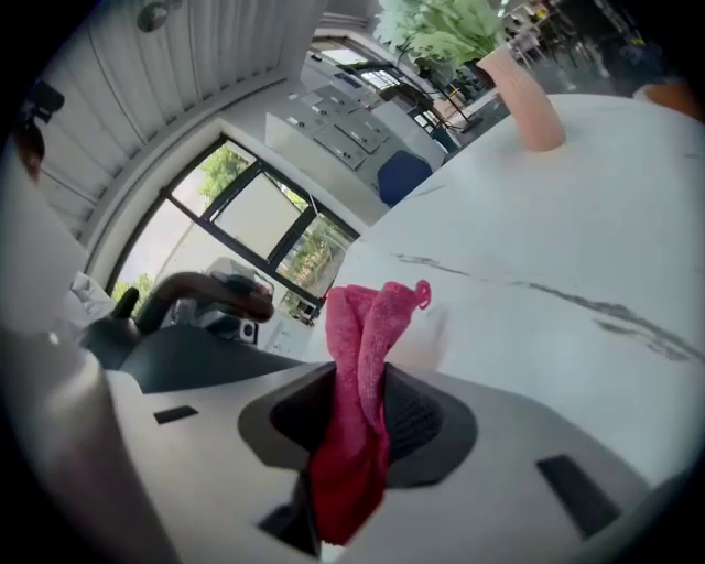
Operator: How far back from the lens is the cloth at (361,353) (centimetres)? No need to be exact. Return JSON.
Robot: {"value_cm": 9}
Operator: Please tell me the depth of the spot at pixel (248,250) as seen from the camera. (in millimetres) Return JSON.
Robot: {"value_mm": 1419}
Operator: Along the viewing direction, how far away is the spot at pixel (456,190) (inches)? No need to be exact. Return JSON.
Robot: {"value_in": 9}
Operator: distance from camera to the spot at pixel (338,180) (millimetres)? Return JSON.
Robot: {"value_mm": 1329}
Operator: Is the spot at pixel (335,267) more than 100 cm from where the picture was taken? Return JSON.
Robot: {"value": true}
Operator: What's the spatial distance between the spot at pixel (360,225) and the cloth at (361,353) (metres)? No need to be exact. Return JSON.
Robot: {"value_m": 1.83}
